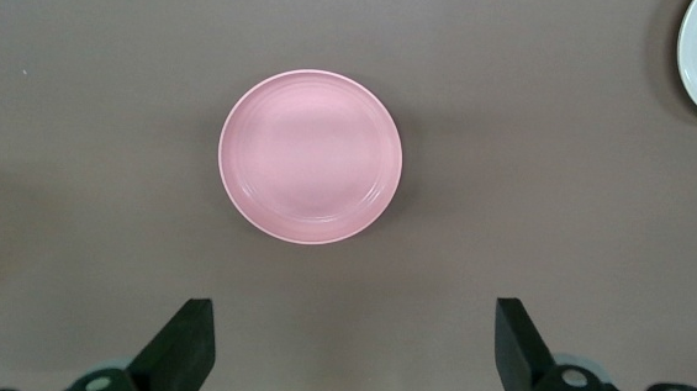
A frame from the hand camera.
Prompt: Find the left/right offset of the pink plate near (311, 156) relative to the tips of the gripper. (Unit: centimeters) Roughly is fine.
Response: 8 centimetres to the left

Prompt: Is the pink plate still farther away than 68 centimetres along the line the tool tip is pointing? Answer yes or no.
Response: No

